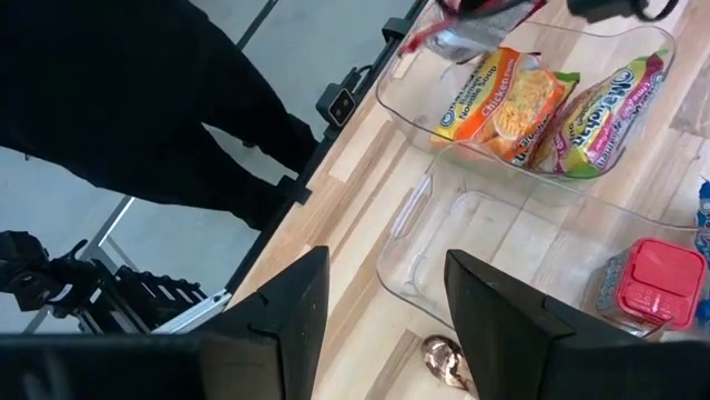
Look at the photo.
What gripper opening do I need for the packet seen at (x=580, y=149), in cm?
Answer:
around 5.8 cm
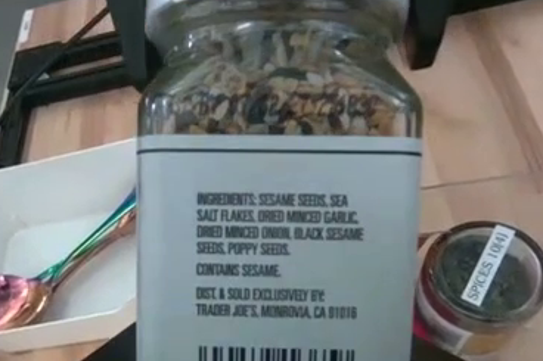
What gripper opening do I need for the seasoning jar seen at (x=483, y=291), in cm?
Answer:
around 6.9 cm
